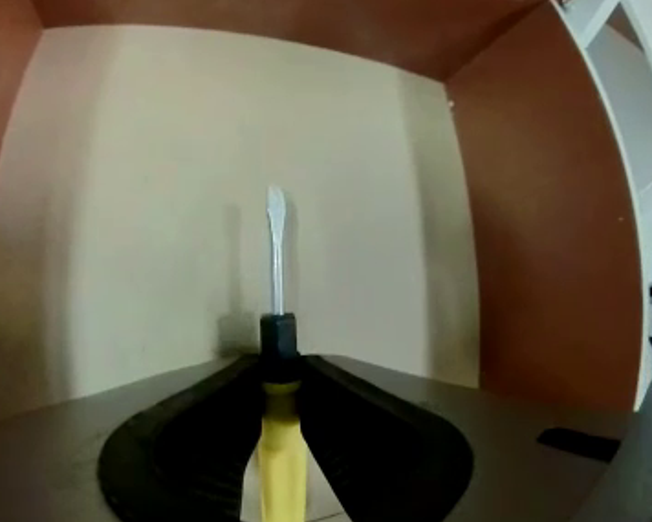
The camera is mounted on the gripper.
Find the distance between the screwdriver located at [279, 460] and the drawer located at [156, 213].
4.7 inches
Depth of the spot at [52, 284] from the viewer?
3.3 inches
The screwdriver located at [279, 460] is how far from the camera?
4.3 inches
